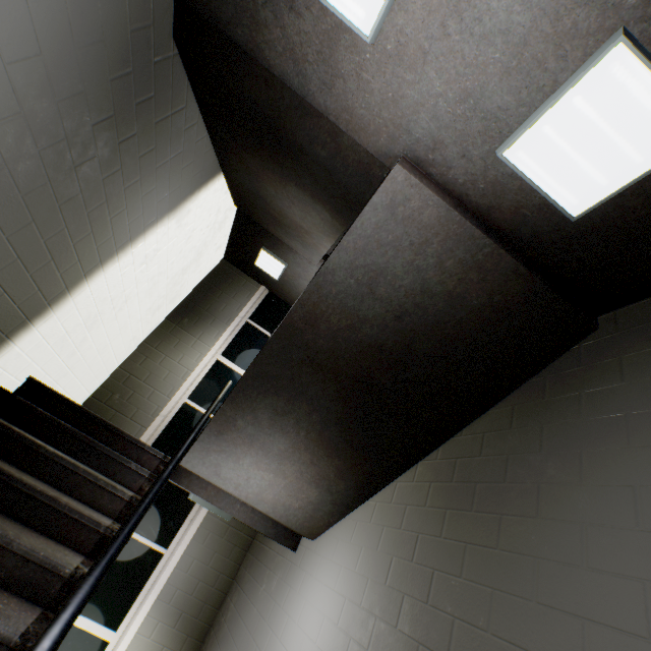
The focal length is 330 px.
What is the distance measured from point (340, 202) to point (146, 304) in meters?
3.05

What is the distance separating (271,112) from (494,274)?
5.49 feet

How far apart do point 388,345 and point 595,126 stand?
1.42 meters

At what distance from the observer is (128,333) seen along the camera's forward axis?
169 inches

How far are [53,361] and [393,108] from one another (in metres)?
3.52

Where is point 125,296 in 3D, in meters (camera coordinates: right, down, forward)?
(-2.18, -0.32, 3.54)

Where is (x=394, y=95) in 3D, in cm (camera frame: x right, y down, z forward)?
(33, -110, 155)

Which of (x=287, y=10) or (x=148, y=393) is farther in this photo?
(x=148, y=393)

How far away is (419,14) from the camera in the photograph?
1312 mm

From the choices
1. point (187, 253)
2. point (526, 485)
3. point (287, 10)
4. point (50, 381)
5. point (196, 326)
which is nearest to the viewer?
point (287, 10)

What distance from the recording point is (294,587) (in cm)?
299

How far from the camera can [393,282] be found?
1.96m

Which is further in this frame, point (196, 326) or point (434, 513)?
point (196, 326)

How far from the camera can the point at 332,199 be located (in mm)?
2600

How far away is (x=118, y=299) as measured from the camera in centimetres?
344

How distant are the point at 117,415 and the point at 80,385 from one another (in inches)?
30.3

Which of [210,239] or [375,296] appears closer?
[375,296]

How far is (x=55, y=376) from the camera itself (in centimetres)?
327

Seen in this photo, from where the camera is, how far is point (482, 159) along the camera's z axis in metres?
1.59

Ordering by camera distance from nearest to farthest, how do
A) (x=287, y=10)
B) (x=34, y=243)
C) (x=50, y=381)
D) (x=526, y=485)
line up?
(x=287, y=10)
(x=526, y=485)
(x=34, y=243)
(x=50, y=381)

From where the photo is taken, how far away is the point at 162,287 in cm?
434

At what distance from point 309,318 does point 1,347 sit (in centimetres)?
220

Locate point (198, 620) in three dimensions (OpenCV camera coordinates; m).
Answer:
(-1.57, 3.67, 4.05)
